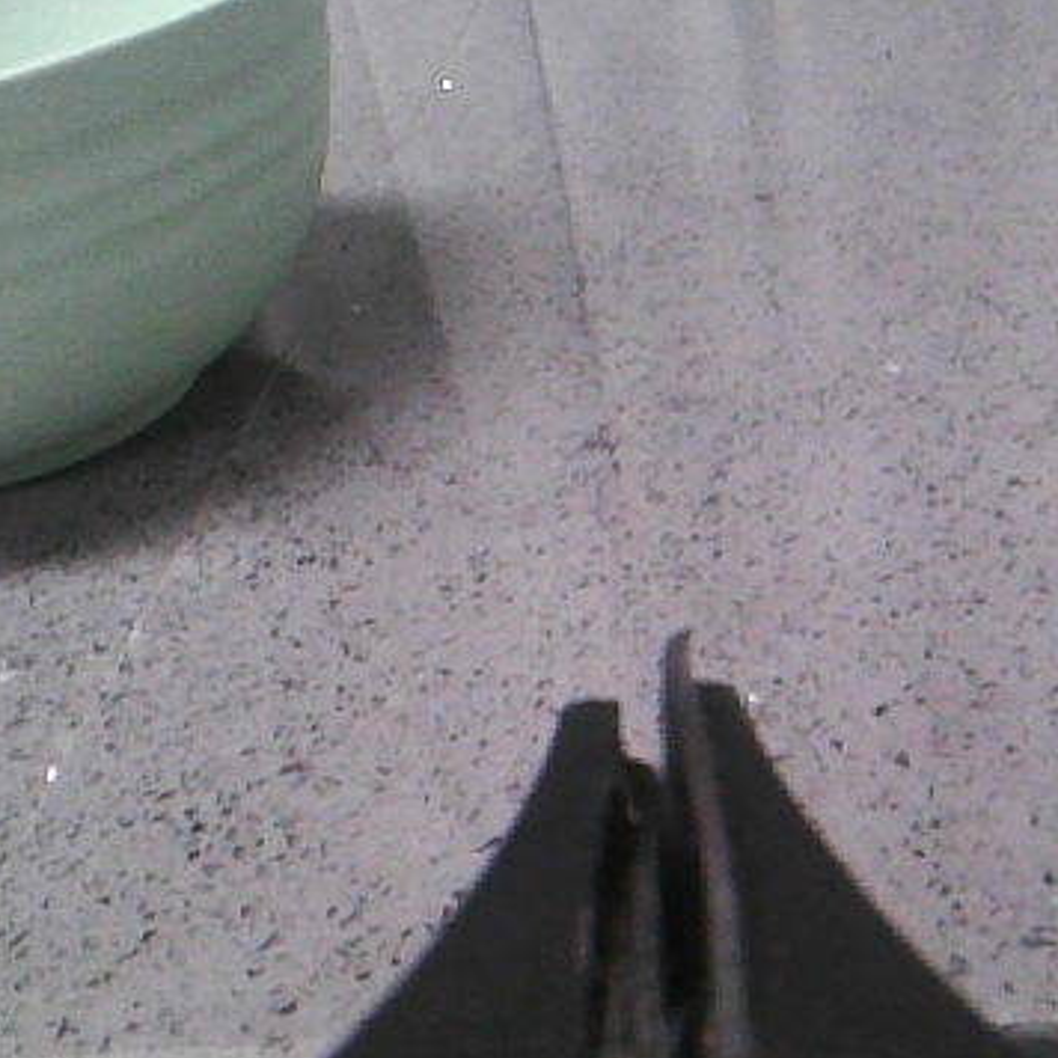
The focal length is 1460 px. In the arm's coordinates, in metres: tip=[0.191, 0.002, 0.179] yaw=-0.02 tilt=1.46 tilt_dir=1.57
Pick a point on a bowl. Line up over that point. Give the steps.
Bowl: pixel (4, 164)
Where the gripper would land: below the picture
Offset right in the picture ≈ -0.109 m
Offset up in the picture ≈ 0.157 m
Picture right, in the arm's axes = (cos(yaw), sin(yaw)) = (cos(-0.02), sin(-0.02)) = (1.000, -0.020)
Picture up, in the arm's axes = (-sin(yaw), cos(yaw)) = (0.020, 1.000)
Move = offset right · picture right + offset up · picture up = -0.109 · (1.000, -0.020) + 0.157 · (0.020, 1.000) = (-0.106, 0.159) m
New position = tip + move = (0.191, 0.002) + (-0.106, 0.159) = (0.085, 0.161) m
Distance to move = √((-0.106)² + 0.159²) = 0.191 m
Lined up to begin with (within 0.02 m)? 0.191 ≥ 0.02, so no
